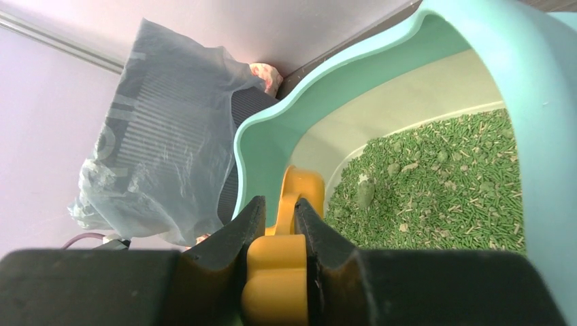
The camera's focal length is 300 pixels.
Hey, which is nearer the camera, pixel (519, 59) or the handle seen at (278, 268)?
handle seen at (278, 268)
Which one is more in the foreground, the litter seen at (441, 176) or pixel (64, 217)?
litter seen at (441, 176)
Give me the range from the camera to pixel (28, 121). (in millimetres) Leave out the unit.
725
